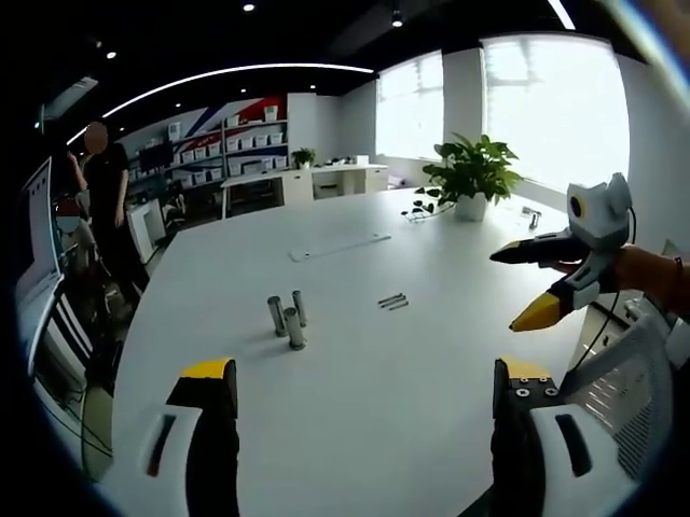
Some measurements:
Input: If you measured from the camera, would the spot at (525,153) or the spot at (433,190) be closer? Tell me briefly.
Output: The spot at (433,190).
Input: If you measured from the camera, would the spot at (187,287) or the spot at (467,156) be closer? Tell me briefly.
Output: The spot at (187,287).
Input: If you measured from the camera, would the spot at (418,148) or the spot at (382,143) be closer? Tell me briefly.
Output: The spot at (418,148).
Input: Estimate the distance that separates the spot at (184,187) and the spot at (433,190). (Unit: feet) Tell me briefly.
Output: 17.3 ft
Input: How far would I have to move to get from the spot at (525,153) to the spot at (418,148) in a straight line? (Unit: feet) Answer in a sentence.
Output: The distance is about 6.1 ft.
